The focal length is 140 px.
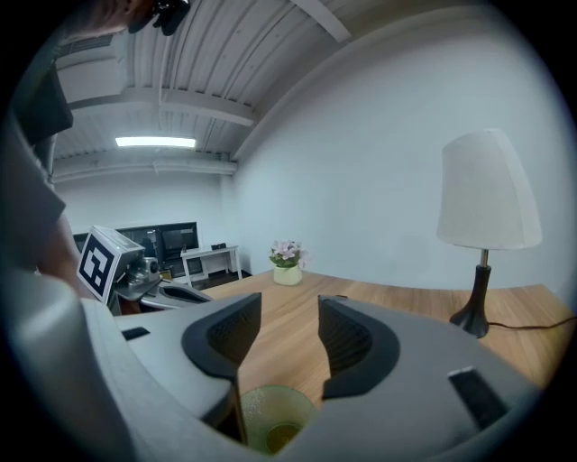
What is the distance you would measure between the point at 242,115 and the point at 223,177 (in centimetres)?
154.2

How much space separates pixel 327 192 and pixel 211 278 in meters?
2.969

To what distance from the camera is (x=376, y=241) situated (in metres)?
0.867

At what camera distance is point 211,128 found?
186.5 centimetres

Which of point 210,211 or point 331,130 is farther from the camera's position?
point 210,211

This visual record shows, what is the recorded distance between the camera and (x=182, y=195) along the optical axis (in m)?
2.486

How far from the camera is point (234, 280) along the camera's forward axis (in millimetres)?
2541

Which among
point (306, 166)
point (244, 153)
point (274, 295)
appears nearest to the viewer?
point (274, 295)

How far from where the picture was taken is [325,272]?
124.1 centimetres

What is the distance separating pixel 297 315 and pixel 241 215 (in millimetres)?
2463

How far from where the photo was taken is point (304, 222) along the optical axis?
4.466 feet

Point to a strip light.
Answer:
(155, 142)

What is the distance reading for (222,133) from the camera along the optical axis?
2.085 meters

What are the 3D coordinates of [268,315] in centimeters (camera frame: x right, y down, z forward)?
(-6.2, 25.1, 35.2)

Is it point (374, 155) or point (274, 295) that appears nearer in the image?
point (274, 295)

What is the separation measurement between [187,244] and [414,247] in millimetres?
3856

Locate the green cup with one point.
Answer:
[271, 423]

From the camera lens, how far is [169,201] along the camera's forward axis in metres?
2.314

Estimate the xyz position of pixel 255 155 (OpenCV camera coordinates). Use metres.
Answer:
(-0.515, -1.103, 1.876)
